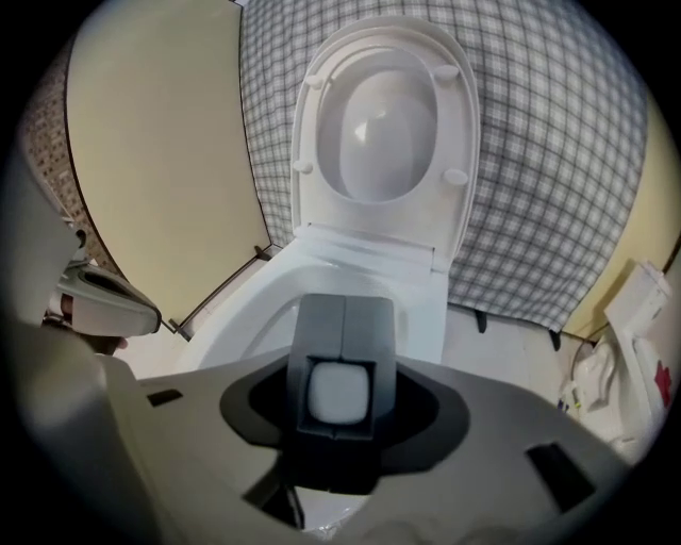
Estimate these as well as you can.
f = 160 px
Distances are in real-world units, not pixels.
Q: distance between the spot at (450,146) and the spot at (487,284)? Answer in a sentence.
The Euclidean distance from the spot at (450,146) to the spot at (487,284) measures 0.619 m.
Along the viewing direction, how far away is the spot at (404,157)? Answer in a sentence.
The spot at (404,157) has a depth from the camera of 0.270 m.
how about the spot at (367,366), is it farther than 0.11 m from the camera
nope
